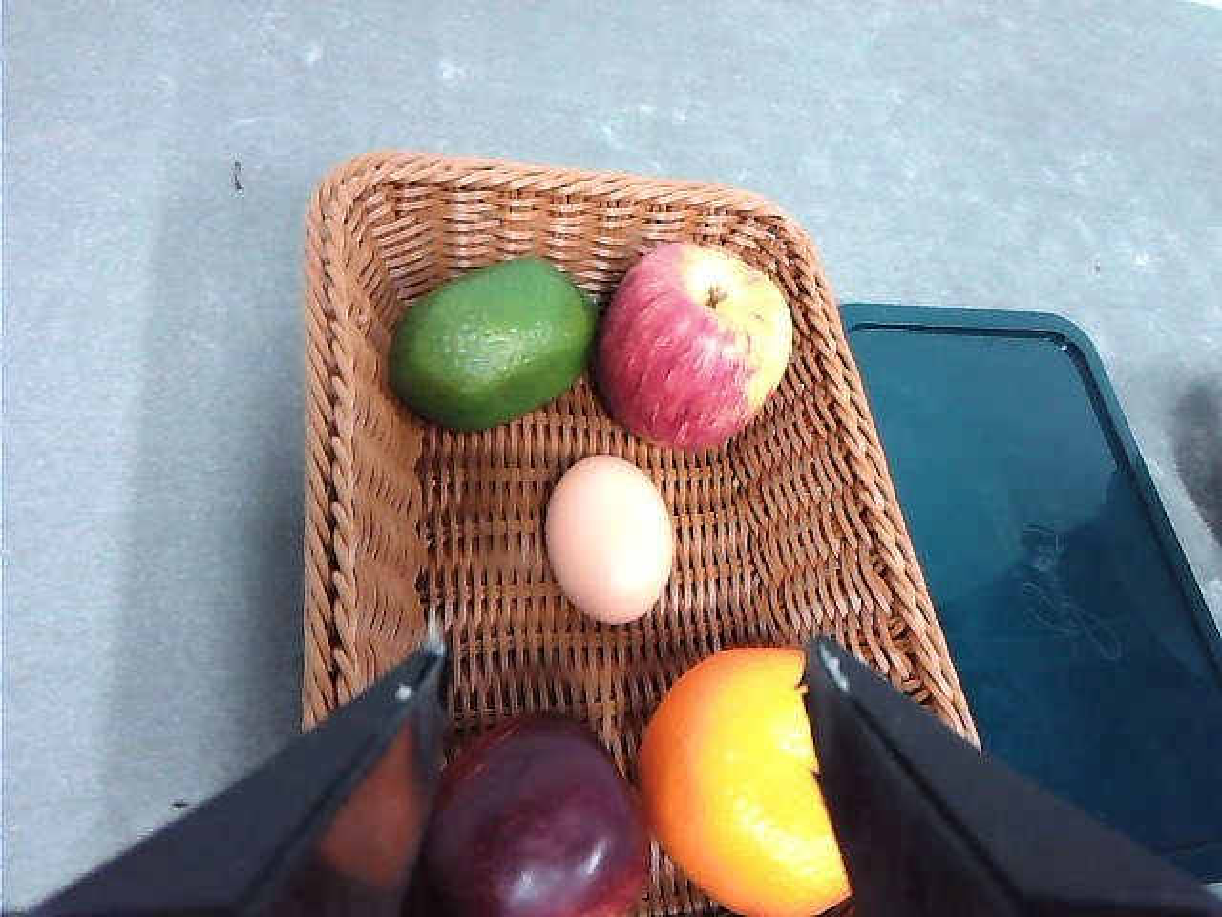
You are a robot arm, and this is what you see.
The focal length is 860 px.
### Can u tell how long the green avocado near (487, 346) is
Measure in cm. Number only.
7.6

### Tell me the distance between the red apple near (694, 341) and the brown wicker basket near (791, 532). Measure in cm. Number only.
8.7

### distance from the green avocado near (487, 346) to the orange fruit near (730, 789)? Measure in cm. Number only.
16.0

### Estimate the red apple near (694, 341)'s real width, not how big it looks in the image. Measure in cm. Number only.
6.7

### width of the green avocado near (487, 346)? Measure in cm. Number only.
5.3

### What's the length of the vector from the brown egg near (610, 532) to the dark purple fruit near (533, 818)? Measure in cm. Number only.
10.0

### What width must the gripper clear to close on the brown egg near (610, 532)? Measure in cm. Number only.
4.4

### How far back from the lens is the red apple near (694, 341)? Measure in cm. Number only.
30.0

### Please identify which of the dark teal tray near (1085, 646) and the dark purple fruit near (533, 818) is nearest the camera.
dark purple fruit

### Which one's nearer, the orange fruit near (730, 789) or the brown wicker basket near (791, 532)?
orange fruit

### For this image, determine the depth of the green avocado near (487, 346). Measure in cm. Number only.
29.5

